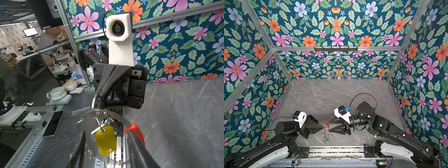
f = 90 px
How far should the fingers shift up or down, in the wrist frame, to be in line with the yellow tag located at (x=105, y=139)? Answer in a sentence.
The TCP, moving up or down in the tool frame to center on the yellow tag located at (x=105, y=139), needs to go 0.010 m down.
